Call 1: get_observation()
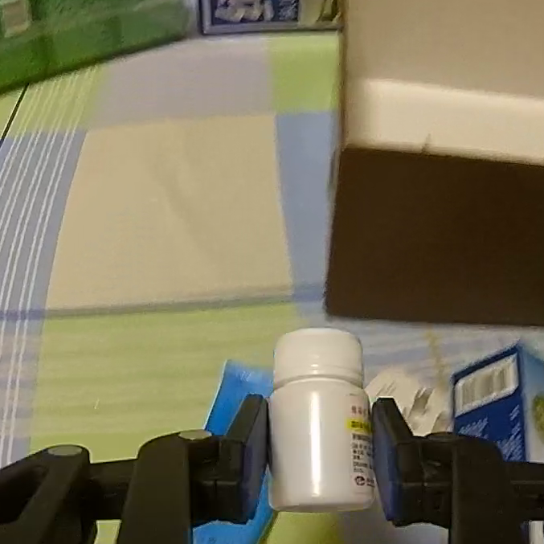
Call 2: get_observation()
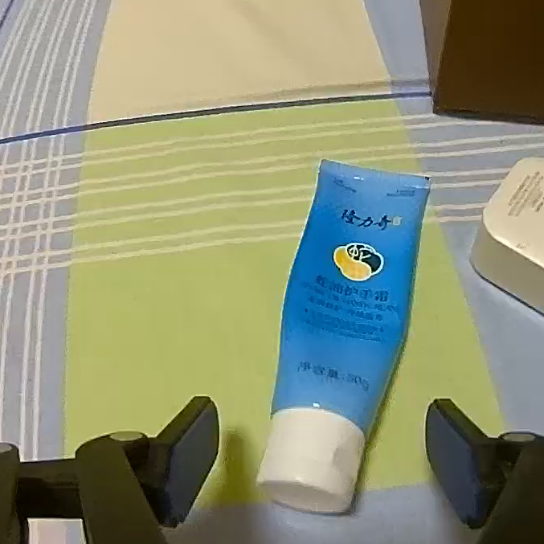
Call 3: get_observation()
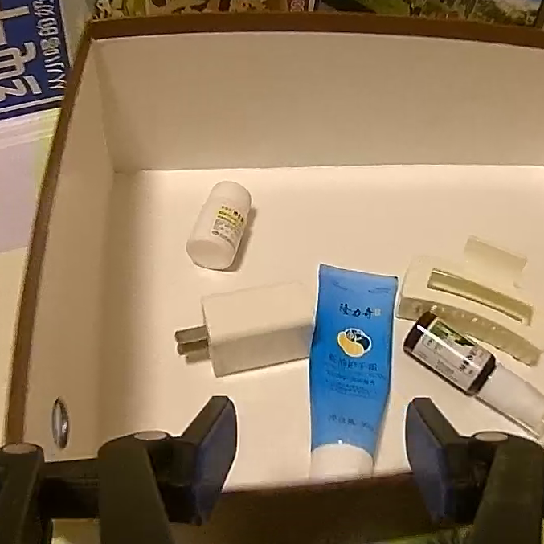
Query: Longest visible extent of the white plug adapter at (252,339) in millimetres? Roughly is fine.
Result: about 68 millimetres
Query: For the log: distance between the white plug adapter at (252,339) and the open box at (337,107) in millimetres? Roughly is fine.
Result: about 158 millimetres
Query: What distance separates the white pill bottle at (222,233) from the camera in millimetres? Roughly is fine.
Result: about 324 millimetres
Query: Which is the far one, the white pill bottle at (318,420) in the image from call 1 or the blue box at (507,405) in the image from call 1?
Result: the blue box
